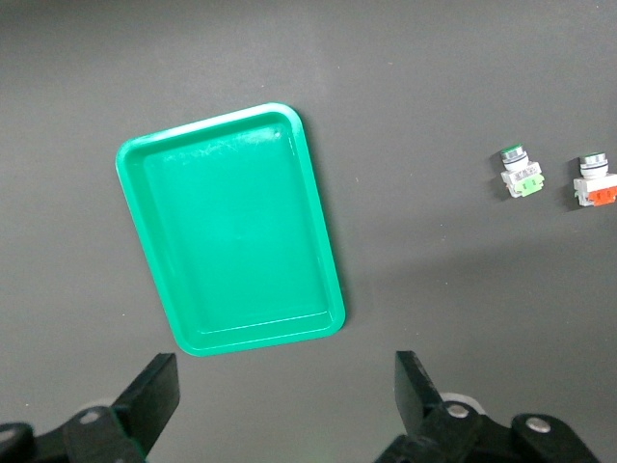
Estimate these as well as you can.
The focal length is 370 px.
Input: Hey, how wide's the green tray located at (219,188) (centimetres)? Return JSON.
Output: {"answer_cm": 26.5}
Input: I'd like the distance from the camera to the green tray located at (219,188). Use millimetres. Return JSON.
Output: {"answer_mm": 533}
